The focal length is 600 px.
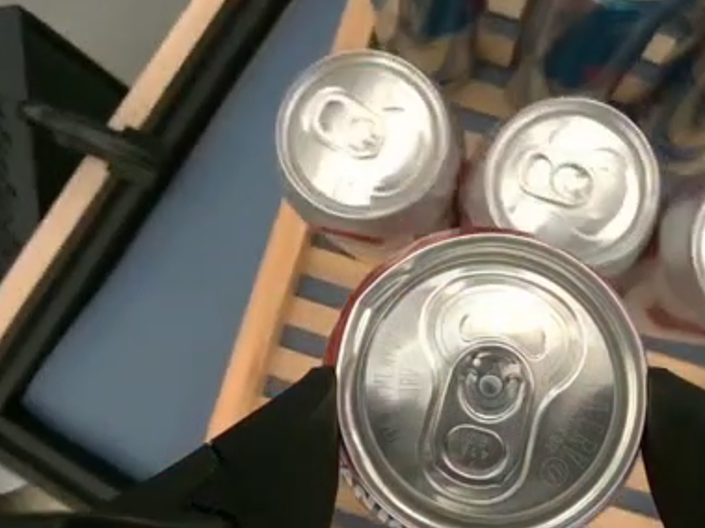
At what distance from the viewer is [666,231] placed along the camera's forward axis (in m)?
0.192

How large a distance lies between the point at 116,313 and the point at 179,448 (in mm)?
82

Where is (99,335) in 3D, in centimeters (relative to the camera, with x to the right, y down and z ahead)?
(-13.6, 4.0, 34.7)

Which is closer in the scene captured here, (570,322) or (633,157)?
(570,322)

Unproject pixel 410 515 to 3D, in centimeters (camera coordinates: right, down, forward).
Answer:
(1.0, 4.3, 9.9)

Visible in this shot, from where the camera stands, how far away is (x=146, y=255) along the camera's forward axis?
351 millimetres

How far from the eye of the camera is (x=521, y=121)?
20.0 centimetres

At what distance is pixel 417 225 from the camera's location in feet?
0.689

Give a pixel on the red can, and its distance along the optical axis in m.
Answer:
(490, 389), 0.103 m

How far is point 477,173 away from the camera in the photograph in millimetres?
202

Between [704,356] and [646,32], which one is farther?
[704,356]

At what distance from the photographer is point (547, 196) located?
19.2 cm

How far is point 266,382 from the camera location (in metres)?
0.326

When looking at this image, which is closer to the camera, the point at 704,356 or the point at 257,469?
the point at 257,469

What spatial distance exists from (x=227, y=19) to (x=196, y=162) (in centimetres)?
8.2

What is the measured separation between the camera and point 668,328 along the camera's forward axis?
218 mm

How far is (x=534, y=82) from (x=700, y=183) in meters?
0.098

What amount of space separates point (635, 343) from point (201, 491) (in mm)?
75
